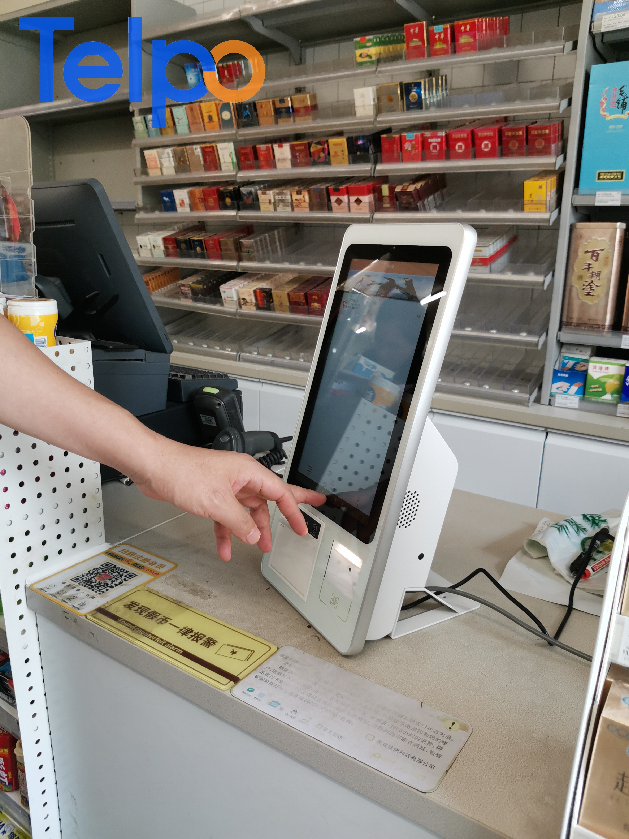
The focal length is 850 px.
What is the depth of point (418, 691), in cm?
71.1
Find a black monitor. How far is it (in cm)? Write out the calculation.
Pixel: (100, 293)
Edges: (53, 182), (152, 410)
Apparent size = sqrt((152 - 53)^2 + (410 - 182)^2) = 249 px
True size: about 32.1 cm
Distance = focal length * true size / apparent size = 850 * 32.1 / 249 = 109.6 cm
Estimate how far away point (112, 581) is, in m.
0.876
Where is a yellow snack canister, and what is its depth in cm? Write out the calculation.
Pixel: (35, 320)
Edges: (8, 300), (56, 341)
Apparent size = sqrt((56 - 8)^2 + (341 - 300)^2) = 63 px
True size: about 6.3 cm
Distance = focal length * true size / apparent size = 850 * 6.3 / 63 = 85.0 cm
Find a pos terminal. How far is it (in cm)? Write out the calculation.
Pixel: (376, 439)
Edges: (346, 654), (406, 224)
Apparent size = sqrt((406 - 346)^2 + (654 - 224)^2) = 434 px
True size: about 39.3 cm
Distance = focal length * true size / apparent size = 850 * 39.3 / 434 = 77.0 cm
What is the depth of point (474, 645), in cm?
77.1
